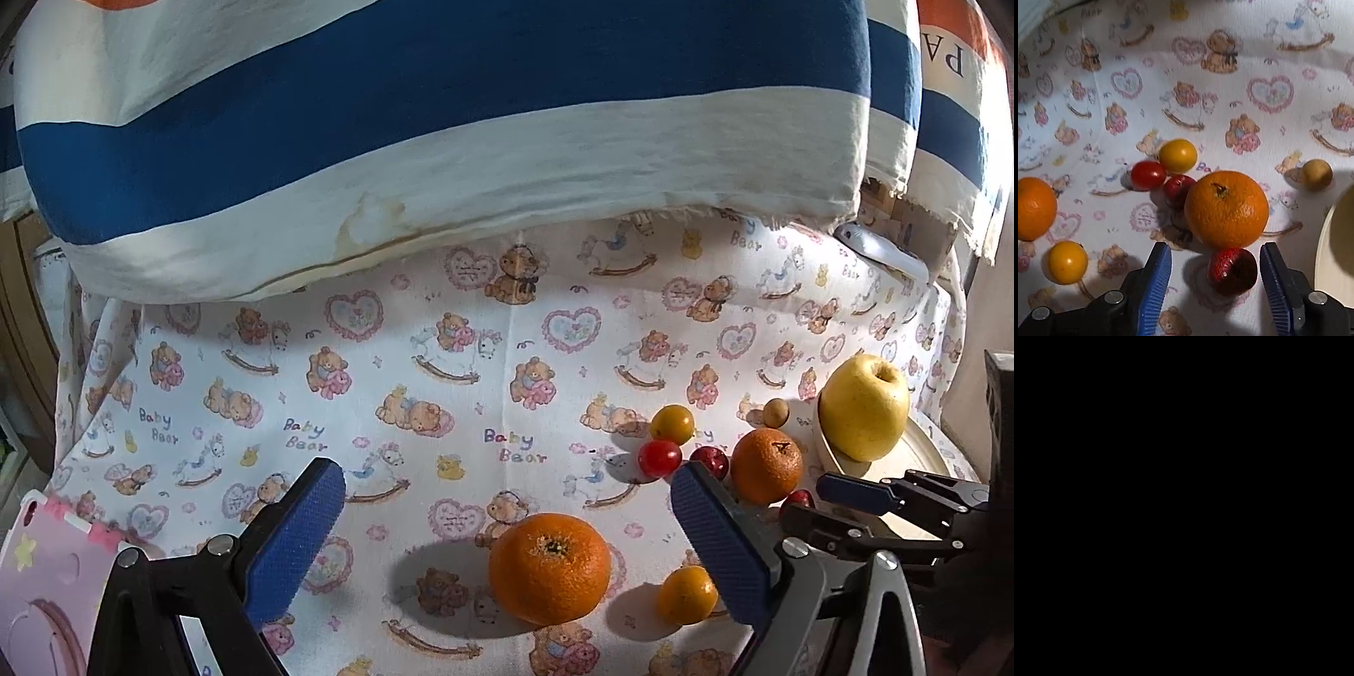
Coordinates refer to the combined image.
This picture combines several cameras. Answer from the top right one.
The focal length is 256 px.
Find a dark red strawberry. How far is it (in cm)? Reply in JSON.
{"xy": [1231, 271], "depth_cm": 12.4}
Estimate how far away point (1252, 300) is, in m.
0.131
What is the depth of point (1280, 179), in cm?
19.6
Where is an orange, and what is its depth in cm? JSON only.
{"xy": [1226, 209], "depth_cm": 13.6}
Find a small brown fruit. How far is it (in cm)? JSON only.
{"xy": [1316, 173], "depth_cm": 17.2}
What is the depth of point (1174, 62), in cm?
19.1
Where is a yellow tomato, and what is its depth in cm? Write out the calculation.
Pixel: (1177, 155)
Endpoints: (1162, 166), (1193, 144)
Apparent span = √((1193 - 1162)² + (166 - 144)²) = 38 px
Physical span ≈ 2.9 cm
Depth = focal length × physical span / apparent span = 256 × 2.9 / 38 = 19.5 cm
